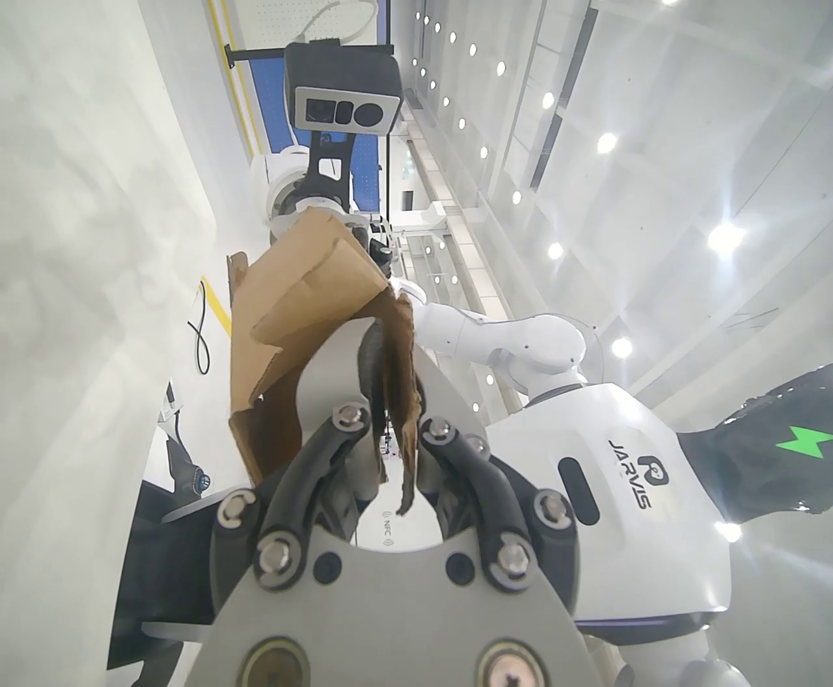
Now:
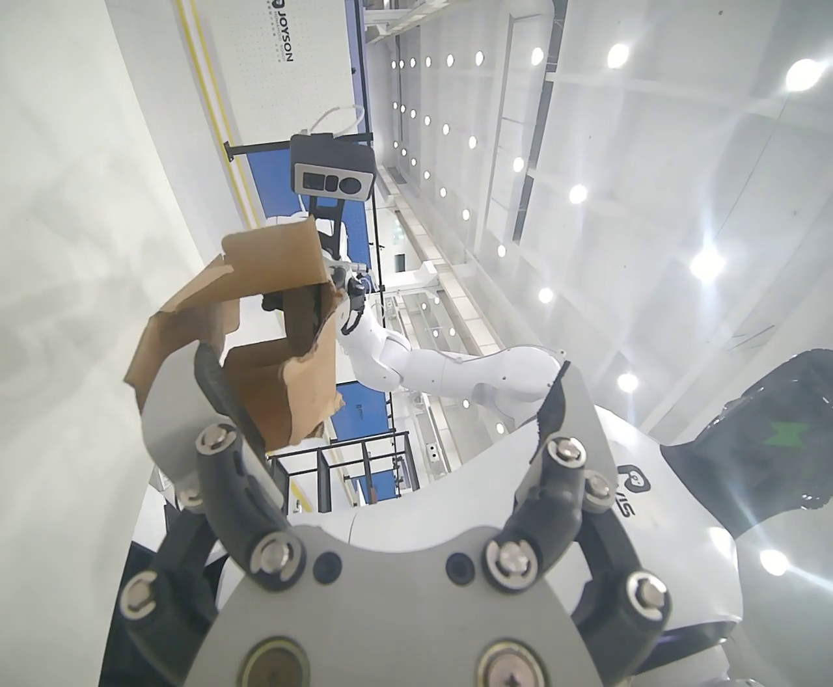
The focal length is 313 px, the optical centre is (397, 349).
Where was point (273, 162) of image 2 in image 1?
[276, 72]
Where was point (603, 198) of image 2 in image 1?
[631, 151]
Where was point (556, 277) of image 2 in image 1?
[568, 232]
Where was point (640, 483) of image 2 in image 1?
[660, 475]
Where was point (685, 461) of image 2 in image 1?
[698, 453]
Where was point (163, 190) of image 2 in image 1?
[161, 102]
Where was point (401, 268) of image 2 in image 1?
[408, 206]
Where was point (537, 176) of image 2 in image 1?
[567, 117]
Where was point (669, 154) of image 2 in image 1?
[711, 112]
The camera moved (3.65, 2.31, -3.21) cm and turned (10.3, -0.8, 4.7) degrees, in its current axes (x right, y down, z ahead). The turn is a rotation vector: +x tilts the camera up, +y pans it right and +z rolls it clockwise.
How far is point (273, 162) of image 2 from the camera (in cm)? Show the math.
Match in image 1: (276, 72)
Lens distortion: too large to triangulate
Depth ~ 247.0 cm
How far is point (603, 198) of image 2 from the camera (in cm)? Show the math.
Match in image 1: (631, 151)
Lens distortion: too large to triangulate
Depth ~ 408.4 cm
